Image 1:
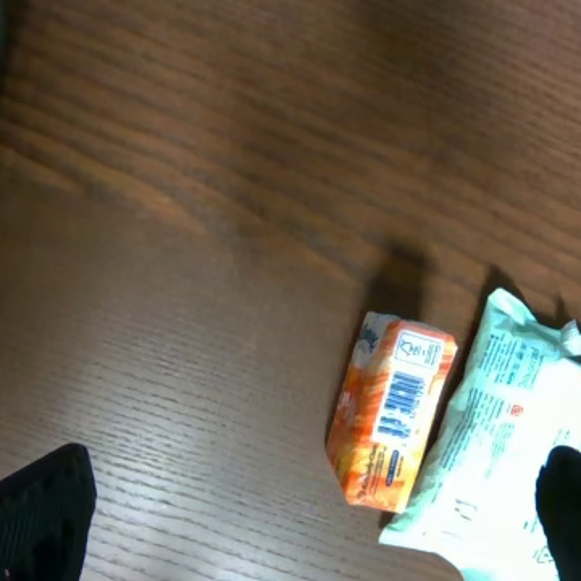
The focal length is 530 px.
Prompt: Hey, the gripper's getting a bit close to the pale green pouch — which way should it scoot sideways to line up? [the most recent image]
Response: Right.

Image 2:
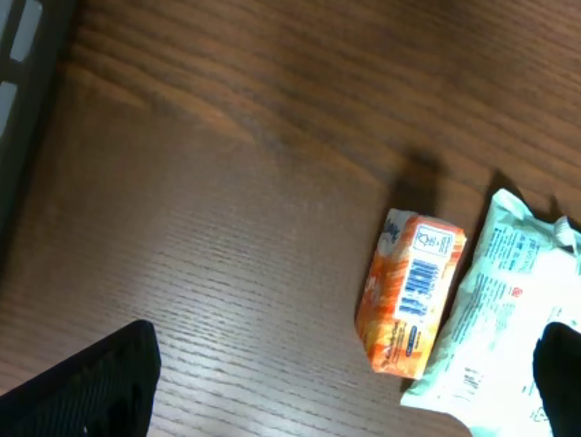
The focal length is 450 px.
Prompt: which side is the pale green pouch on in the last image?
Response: Right.

